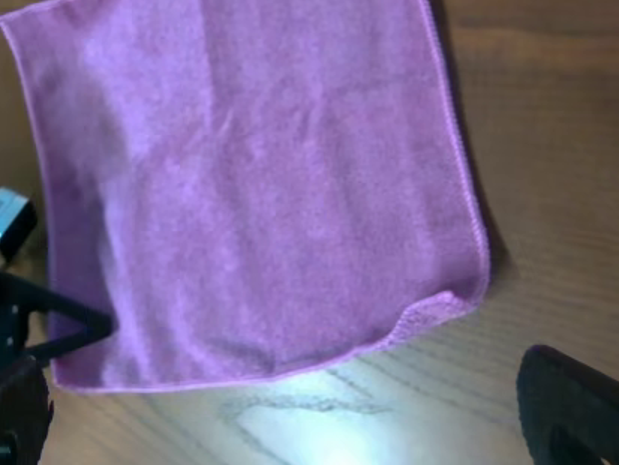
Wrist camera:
Q1. Are the gripper and the purple cloth at (267, 227) aligned to within 4 centimetres? (yes/no)
A1. no

Q2. Please estimate how far the purple cloth at (267, 227) lies ahead of the gripper tips along its pointing axis. Tell me briefly.
A2. Looks like 19.4 centimetres.

